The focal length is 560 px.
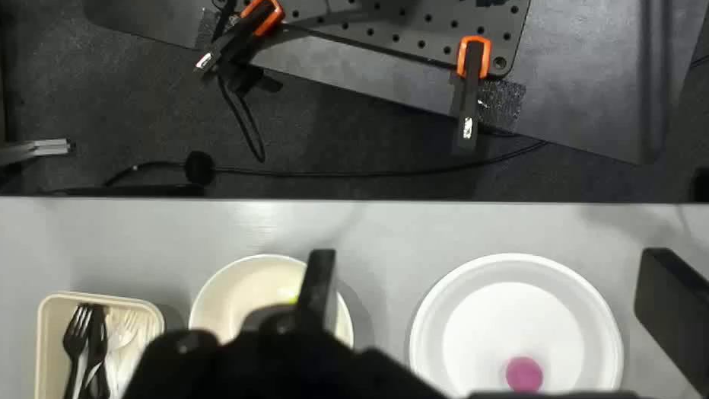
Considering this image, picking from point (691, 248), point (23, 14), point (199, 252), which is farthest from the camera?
point (23, 14)

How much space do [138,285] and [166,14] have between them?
34.2 centimetres

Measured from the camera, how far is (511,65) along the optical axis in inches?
24.28

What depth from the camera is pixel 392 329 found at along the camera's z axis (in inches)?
25.59

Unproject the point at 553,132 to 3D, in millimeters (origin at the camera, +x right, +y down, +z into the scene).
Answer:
(227, -77, 629)

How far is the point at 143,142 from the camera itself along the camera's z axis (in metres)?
1.563

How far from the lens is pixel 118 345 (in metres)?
0.697

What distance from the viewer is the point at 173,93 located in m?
1.534

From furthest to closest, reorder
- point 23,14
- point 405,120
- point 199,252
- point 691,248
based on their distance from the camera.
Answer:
point 23,14 → point 405,120 → point 199,252 → point 691,248

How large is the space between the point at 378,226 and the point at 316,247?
0.255 ft

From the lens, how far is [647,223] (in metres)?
0.591

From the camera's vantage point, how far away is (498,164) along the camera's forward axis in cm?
142.7

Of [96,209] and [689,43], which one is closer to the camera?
[689,43]

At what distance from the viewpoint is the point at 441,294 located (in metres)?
0.621

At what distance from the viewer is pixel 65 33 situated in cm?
156.3

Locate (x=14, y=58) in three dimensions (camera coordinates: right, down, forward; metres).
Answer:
(-0.946, -0.393, 1.590)

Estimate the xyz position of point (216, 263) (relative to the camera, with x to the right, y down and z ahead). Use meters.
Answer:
(-0.165, 0.076, 0.675)

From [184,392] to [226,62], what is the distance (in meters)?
0.640

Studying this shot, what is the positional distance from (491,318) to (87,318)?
48.3 cm

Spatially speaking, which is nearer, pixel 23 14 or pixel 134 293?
pixel 134 293

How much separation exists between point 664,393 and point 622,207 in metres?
0.212

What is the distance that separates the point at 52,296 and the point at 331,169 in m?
0.907

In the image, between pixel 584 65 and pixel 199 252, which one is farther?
pixel 199 252
